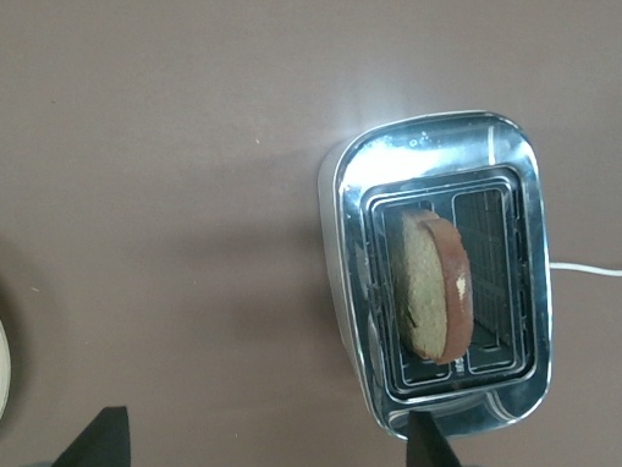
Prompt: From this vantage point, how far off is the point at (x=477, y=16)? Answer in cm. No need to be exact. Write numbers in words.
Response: fifty-one centimetres

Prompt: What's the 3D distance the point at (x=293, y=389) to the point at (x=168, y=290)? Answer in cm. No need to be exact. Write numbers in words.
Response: nineteen centimetres

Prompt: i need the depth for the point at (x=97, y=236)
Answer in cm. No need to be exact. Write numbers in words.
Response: fifty-one centimetres

